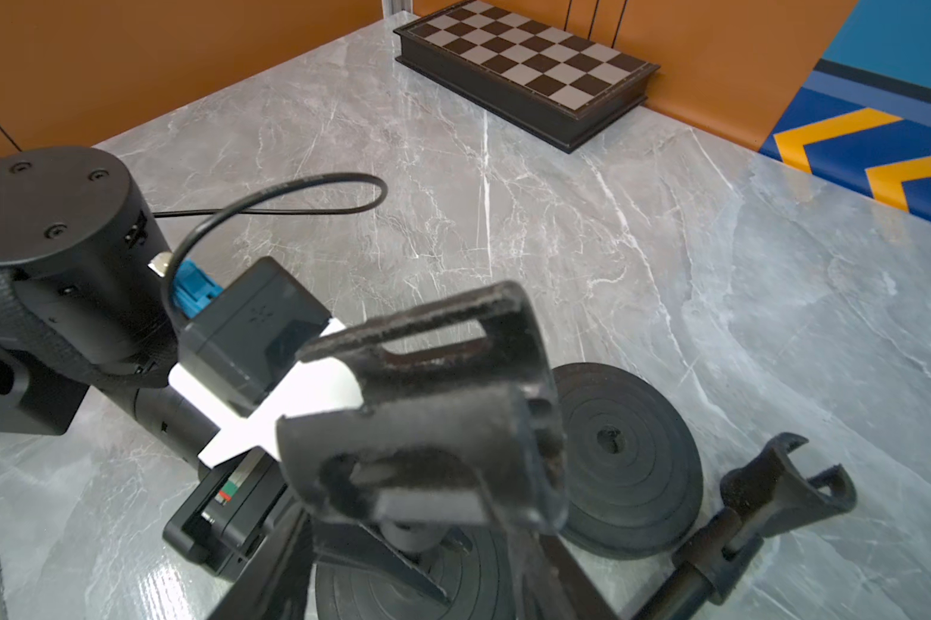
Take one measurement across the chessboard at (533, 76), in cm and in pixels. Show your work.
Real span ≈ 32.1 cm
Edge pixels: (403, 26), (624, 112)
Span in pixels = sqrt((624 - 403)^2 + (112 - 26)^2) = 237 px
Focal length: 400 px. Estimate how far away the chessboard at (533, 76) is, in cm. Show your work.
Distance = focal length * real span / span in pixels = 400 * 32.1 / 237 = 54.2 cm
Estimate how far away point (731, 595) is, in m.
0.22
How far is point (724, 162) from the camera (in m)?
0.42
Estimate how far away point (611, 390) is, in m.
0.26
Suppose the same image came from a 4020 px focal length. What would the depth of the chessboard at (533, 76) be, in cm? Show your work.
Distance = focal length * real span / span in pixels = 4020 * 32.1 / 237 = 544.5 cm
